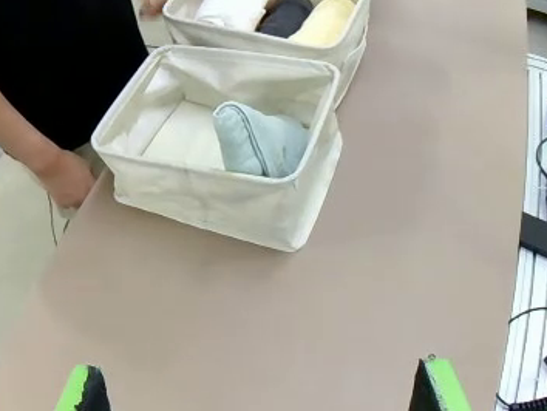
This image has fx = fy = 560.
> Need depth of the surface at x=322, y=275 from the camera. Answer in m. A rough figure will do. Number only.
0.69
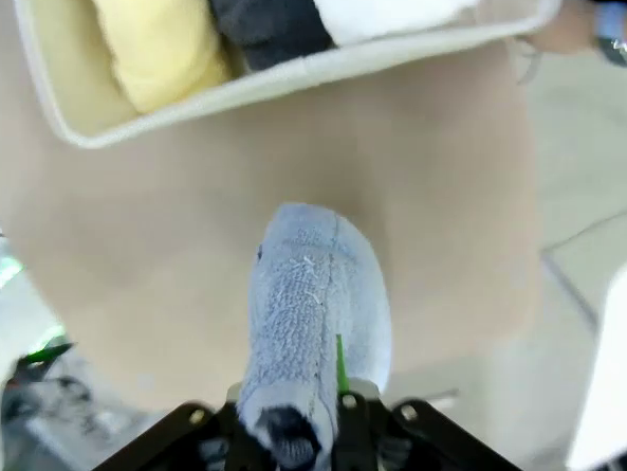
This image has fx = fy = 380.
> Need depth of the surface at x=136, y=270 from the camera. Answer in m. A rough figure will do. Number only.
0.39
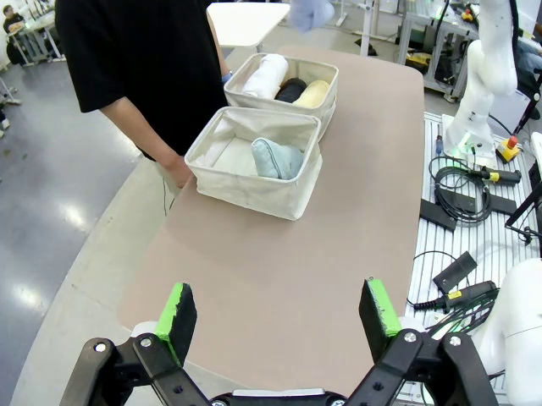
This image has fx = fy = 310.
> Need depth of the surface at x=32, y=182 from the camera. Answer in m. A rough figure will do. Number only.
2.13
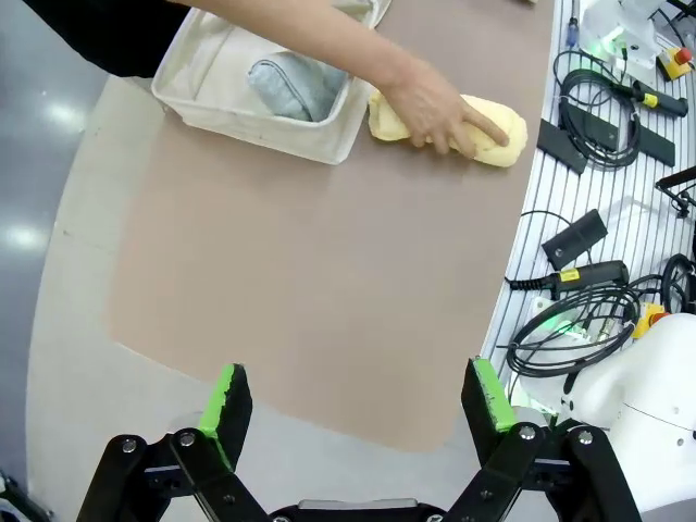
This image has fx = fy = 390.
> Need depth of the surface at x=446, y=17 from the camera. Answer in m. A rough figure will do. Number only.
0.57
